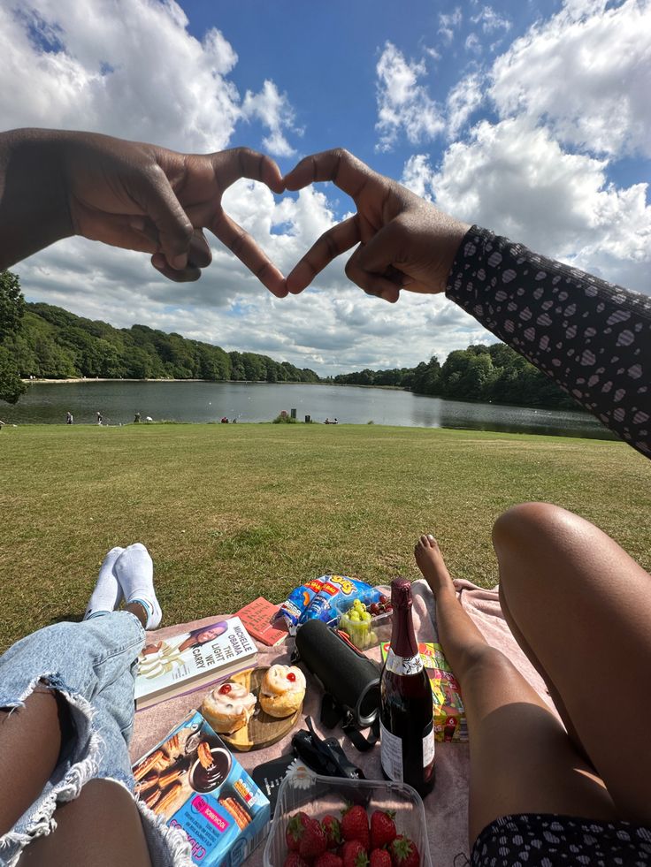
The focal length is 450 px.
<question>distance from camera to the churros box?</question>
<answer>~56.3 cm</answer>
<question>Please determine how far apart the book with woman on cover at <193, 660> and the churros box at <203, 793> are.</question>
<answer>~25.3 cm</answer>
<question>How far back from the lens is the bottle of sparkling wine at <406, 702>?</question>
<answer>~60.3 cm</answer>
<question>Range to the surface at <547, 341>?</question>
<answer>~50.5 cm</answer>
